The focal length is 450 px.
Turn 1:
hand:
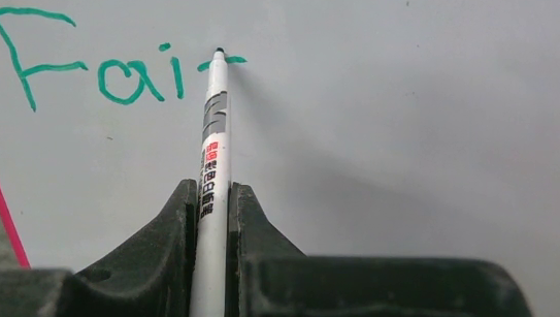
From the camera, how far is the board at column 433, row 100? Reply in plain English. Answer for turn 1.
It's roughly 9 inches from the lens.
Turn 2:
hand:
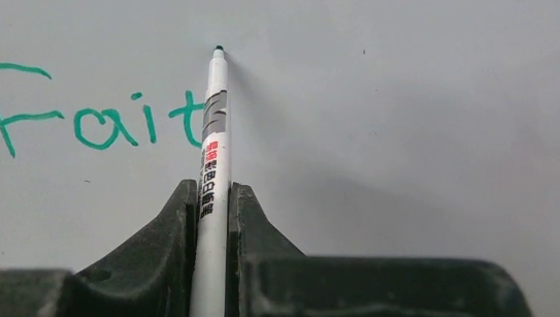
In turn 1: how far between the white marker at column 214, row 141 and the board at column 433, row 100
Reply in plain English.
Close to 5 inches.
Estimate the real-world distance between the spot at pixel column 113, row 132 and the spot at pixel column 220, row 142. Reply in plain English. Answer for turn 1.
~4 inches
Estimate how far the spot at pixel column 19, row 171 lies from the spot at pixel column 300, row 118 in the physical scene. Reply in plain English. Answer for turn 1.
Roughly 6 inches.
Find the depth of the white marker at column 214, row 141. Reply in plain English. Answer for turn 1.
The depth is 6 inches.
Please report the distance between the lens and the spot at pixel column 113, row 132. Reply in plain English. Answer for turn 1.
I'd say 8 inches.
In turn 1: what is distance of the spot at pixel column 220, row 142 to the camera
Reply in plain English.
About 6 inches from the camera.
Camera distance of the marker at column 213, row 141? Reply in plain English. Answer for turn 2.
The marker at column 213, row 141 sits about 6 inches away.
